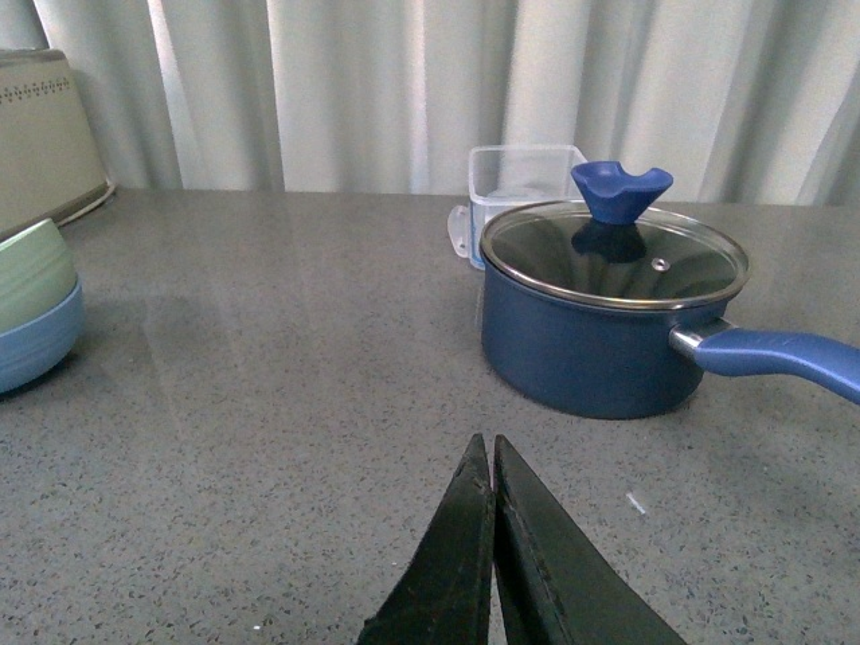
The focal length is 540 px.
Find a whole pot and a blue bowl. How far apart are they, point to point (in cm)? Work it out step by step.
Whole pot: at (605, 325), depth ≈ 30.1 cm
Blue bowl: at (36, 343), depth ≈ 34.5 cm
Difference in the image plane ≈ 35.5 cm
Depth difference = 34.5 - 30.1 = 4.4 cm
Distance = √(difference in the image plane² + depth difference²) = √(35.5² + 4.4²) = 35.8 cm
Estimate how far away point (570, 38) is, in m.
0.620
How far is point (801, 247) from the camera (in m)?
0.590
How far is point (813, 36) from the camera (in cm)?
63.4
